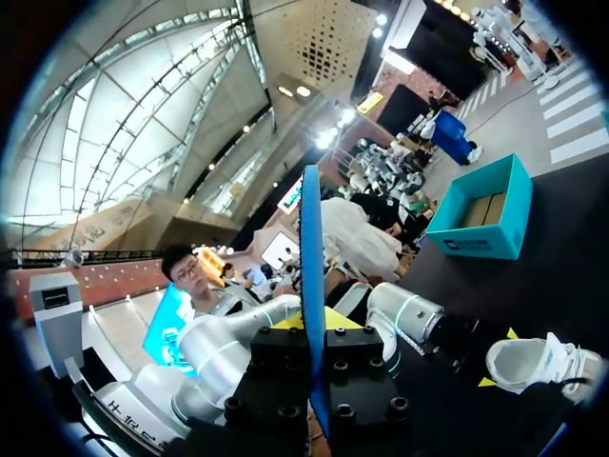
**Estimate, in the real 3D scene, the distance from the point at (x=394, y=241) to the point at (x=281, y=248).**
533cm.

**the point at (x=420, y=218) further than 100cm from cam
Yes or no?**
Yes.

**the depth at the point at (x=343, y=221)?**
161cm.

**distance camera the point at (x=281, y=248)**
666cm.

